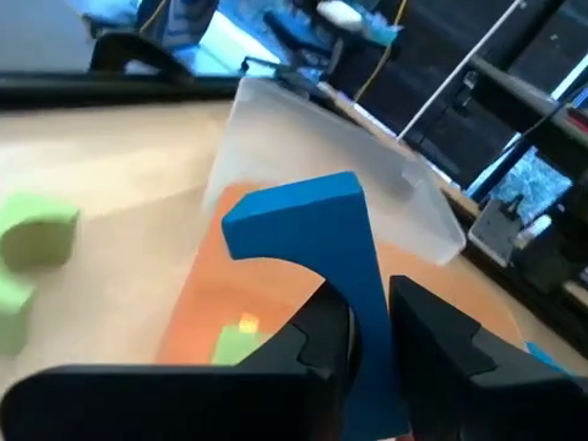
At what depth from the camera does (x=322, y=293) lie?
8.9cm

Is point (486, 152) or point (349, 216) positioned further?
point (486, 152)

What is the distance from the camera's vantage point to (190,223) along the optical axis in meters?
0.263

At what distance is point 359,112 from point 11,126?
17.51 inches

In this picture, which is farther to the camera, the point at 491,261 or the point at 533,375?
the point at 491,261

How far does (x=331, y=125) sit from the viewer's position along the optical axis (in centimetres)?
35.1

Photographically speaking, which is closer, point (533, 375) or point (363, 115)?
point (533, 375)

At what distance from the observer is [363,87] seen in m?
2.329

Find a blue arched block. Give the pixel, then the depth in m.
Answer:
(317,239), 0.083 m

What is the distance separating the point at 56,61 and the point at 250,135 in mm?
2128

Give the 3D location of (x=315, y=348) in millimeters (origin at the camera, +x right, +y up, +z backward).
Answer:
(4, -21, -64)

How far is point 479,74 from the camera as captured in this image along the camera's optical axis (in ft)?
2.548

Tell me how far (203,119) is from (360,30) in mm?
1653

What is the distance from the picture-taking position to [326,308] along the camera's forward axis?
0.081 metres

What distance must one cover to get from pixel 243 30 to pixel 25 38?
1.864m

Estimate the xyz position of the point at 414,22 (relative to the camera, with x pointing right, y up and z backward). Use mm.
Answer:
(854, 1397, -2745)

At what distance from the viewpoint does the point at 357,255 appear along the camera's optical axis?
0.274 ft

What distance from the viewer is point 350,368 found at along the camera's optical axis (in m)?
0.090
